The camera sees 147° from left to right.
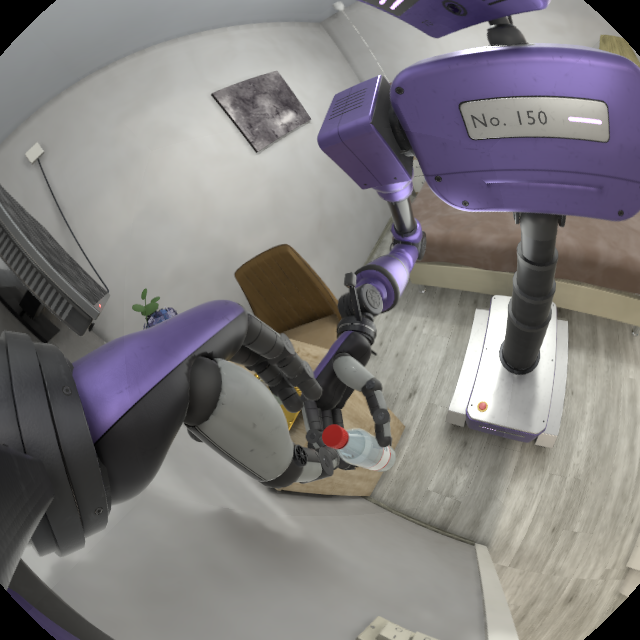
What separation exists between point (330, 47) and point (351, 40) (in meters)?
0.255

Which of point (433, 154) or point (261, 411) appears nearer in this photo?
point (261, 411)

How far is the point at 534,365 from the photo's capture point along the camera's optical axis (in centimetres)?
77.7

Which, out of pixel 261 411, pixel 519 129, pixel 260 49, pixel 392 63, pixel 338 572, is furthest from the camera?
pixel 392 63

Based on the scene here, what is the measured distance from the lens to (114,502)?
0.060 m

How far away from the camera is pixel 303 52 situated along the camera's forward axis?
1286 millimetres

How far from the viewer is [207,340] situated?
0.133 meters

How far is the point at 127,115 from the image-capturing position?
2.190 feet

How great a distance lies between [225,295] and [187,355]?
1.276 metres

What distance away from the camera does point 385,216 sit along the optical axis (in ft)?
7.897

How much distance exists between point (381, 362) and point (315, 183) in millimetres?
1351

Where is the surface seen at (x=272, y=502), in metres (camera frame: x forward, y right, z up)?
(0.507, -0.120, -0.461)

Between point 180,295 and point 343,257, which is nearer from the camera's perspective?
point 180,295

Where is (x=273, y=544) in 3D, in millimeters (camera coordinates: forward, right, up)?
(307, -81, -393)

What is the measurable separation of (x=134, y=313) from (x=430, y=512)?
1.685m

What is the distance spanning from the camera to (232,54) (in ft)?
3.004

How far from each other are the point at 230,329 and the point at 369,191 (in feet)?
7.895

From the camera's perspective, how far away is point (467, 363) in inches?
42.51

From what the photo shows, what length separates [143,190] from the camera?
0.865 meters

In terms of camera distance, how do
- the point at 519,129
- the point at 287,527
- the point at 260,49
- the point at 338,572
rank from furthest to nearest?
the point at 260,49 > the point at 287,527 > the point at 338,572 > the point at 519,129

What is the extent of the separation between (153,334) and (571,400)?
155.1 cm

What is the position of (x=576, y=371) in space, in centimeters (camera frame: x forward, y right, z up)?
(80.3, 136.3, -27.4)

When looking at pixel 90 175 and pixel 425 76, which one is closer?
pixel 425 76
